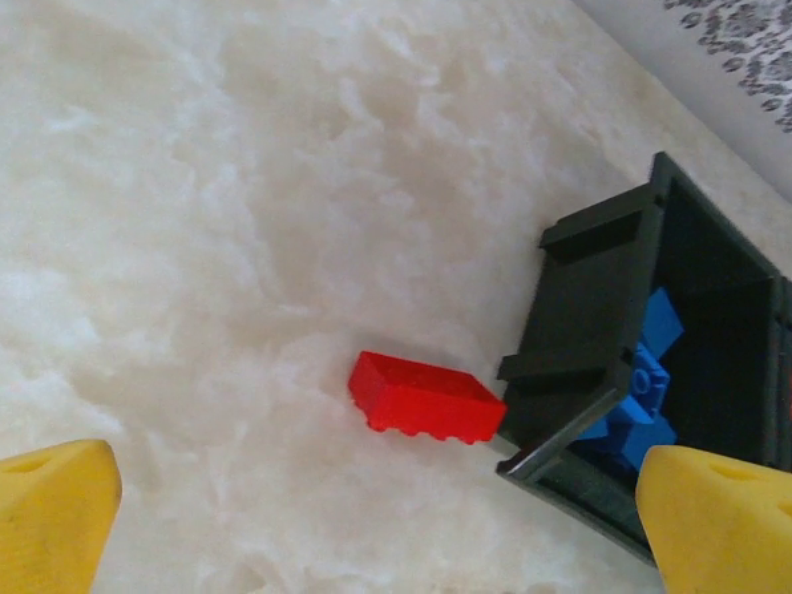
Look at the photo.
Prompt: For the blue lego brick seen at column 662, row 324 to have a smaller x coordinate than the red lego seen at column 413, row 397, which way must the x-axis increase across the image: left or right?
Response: Left.

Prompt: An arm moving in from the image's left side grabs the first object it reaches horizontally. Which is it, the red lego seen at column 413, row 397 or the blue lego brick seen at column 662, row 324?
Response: The red lego.

